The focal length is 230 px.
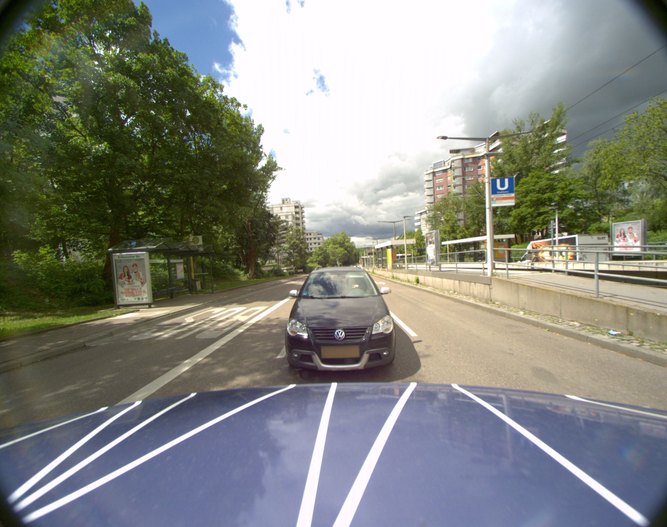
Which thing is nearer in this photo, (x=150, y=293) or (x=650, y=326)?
(x=650, y=326)

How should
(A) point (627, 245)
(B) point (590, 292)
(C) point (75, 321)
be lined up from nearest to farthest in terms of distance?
(B) point (590, 292)
(C) point (75, 321)
(A) point (627, 245)

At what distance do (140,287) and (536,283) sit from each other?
13.5 m

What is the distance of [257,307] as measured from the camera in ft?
32.1

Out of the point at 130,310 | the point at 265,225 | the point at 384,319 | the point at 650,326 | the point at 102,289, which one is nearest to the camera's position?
the point at 384,319

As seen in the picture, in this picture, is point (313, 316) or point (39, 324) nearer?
point (313, 316)

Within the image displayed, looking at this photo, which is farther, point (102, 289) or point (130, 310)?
point (102, 289)

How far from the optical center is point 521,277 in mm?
8077

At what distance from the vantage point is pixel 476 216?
4719 cm

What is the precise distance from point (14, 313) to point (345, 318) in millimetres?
13437

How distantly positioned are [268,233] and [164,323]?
23125 millimetres

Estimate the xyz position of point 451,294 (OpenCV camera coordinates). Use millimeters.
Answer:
(5066, 1242, 10191)

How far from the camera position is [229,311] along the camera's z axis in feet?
30.2

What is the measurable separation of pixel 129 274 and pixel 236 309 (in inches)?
166

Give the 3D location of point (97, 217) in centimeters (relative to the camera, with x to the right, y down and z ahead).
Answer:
(-1045, -213, 1031)

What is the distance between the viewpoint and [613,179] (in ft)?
76.0

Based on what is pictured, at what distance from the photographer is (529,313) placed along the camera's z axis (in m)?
6.01

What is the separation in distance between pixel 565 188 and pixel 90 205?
51767mm

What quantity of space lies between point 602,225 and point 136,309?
5156 cm

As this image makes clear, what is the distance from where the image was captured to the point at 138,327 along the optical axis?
6590 mm

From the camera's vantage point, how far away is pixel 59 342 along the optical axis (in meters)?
5.52

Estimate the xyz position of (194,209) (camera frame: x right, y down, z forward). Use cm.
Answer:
(-777, -310, 1294)

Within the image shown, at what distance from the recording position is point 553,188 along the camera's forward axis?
3720 cm
